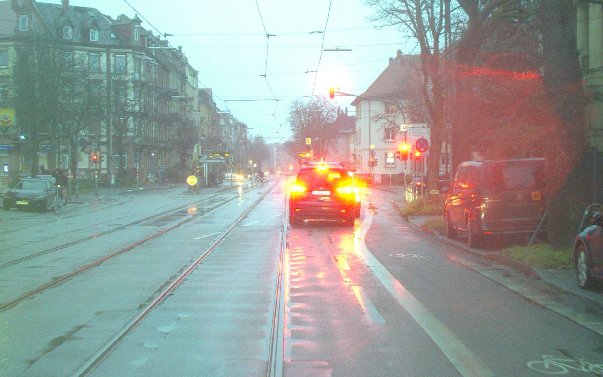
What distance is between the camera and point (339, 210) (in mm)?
29930

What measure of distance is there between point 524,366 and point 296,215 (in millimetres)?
21527

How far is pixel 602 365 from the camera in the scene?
9.04 m

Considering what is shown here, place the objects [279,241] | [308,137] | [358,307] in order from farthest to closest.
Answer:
[308,137]
[279,241]
[358,307]

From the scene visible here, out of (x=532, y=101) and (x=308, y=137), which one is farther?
(x=308, y=137)

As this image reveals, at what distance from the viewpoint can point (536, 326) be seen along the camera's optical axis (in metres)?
11.2

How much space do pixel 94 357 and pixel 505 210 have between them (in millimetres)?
14650

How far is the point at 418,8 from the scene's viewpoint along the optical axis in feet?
129

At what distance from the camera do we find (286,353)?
909 cm

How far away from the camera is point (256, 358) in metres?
8.84

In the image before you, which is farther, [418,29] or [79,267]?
[418,29]

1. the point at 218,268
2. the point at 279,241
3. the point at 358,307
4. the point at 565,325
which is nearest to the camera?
the point at 565,325

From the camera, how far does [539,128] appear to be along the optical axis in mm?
40870

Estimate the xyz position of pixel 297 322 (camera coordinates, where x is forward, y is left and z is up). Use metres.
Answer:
(10.90, 0.02, -1.39)

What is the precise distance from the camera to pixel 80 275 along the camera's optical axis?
635 inches

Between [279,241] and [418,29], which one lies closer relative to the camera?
[279,241]

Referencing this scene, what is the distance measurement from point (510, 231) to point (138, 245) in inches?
302

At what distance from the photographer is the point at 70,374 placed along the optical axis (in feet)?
26.7

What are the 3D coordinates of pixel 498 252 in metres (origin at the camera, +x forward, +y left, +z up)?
(21.95, -4.06, -1.36)

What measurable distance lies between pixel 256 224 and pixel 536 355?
70.5 feet

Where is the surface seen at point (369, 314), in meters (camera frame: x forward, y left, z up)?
(11.70, -0.77, -1.40)

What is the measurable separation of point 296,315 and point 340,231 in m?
16.2

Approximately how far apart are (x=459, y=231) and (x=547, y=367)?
17489 mm
